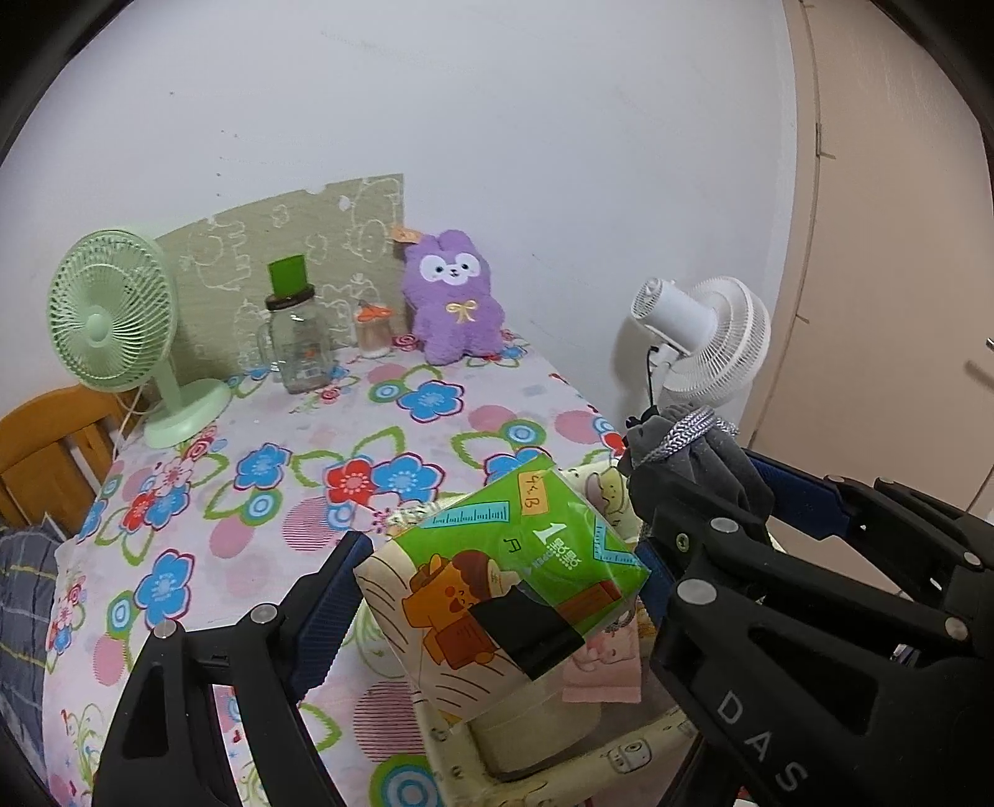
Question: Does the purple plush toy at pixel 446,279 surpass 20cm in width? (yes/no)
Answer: no

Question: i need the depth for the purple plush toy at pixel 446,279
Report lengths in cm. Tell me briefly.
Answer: The purple plush toy at pixel 446,279 lies at roughly 51.7cm from the camera.

